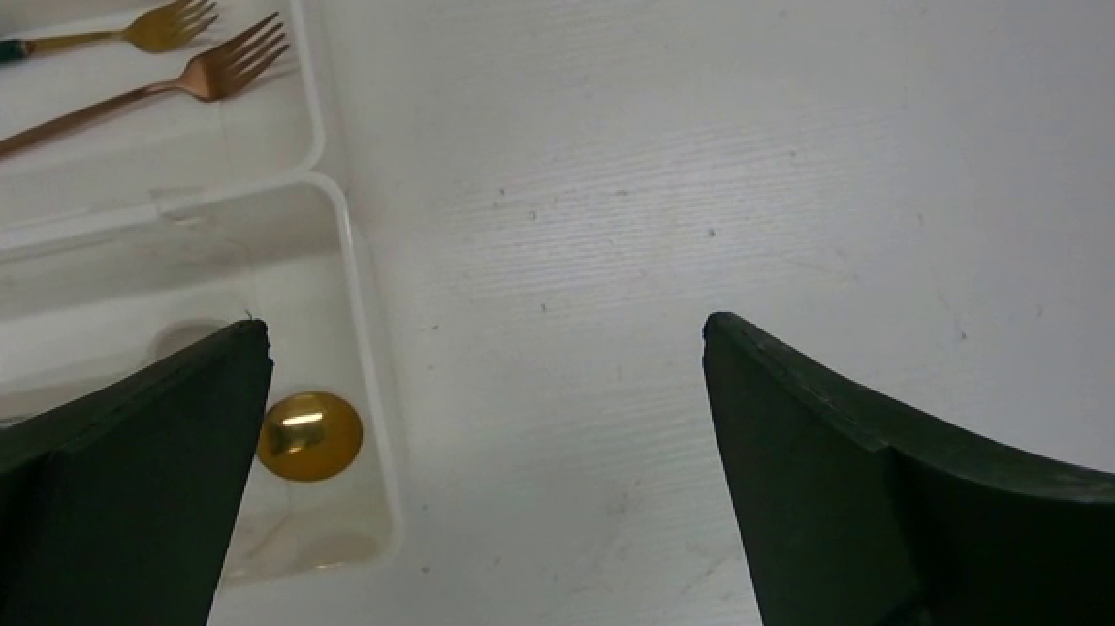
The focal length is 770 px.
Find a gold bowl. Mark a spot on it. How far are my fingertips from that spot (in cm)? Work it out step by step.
Where the fingertips would meet: at (484, 333), depth ~ 14.9 cm
Gold bowl: at (309, 435), depth ~ 35.0 cm
Ahead = object depth - fingertip depth = 35.0 - 14.9 = 20.1 cm
Right of the fingertips ~ -8.7 cm
Down from the fingertips ~ 7.3 cm
Straight-line distance = sqrt(ahead**2 + right**2 + down**2) = sqrt(20.1**2 + (-8.7)**2 + 7.3**2) = 23.1 cm
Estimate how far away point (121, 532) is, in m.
0.093
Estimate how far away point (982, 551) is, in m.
0.061
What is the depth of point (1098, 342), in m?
0.349
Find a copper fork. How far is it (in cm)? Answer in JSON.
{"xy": [187, 84], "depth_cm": 37.6}
